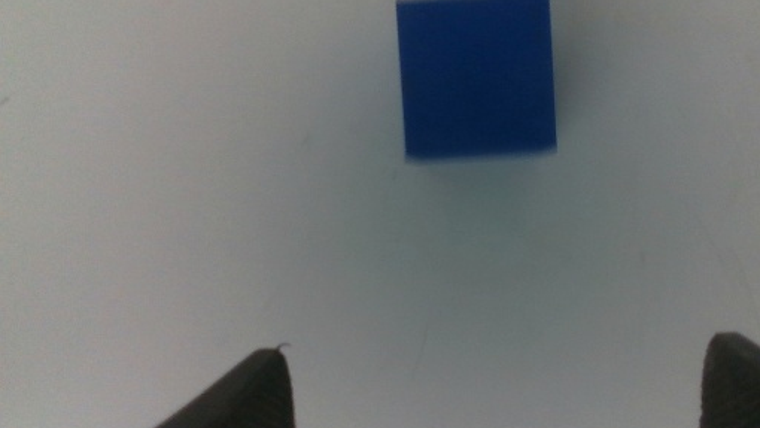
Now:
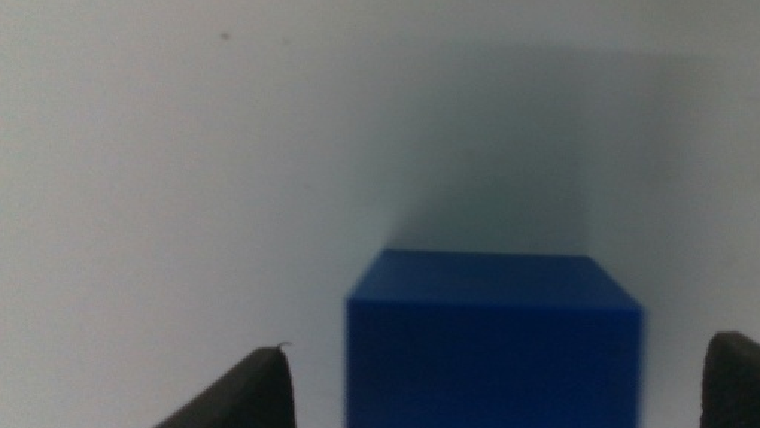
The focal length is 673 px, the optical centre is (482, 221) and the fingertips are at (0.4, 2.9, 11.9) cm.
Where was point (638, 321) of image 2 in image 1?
[547, 4]
